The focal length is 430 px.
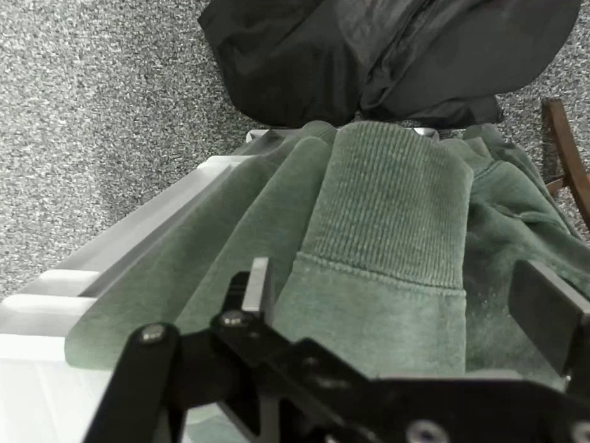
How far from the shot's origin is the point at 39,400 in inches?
11.79

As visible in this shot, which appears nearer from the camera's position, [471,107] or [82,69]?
[471,107]

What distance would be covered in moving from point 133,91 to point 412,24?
0.59 metres

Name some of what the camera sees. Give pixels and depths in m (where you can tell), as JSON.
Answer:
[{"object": "pale grey rectangular plastic crate", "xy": [26, 373], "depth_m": 0.287}, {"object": "dark green fabric garment", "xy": [391, 201]}]

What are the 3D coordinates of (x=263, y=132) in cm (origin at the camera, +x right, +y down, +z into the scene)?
(-6.4, -18.2, 88.7)

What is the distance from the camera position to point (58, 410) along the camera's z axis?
318mm

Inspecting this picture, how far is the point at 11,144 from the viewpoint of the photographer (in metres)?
1.01

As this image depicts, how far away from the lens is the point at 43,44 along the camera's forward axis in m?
0.92

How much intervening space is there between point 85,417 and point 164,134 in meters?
0.70

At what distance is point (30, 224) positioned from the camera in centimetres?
107.7

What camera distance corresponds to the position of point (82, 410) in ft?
1.12

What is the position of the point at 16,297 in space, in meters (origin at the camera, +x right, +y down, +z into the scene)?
(-0.176, 0.048, 0.281)

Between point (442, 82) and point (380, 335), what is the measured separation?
0.60 meters

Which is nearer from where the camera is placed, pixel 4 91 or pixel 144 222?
pixel 144 222

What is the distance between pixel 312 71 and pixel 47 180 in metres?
0.71

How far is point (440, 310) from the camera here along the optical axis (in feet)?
0.64

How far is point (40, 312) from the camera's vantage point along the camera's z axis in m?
0.26

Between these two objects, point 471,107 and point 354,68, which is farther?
point 471,107
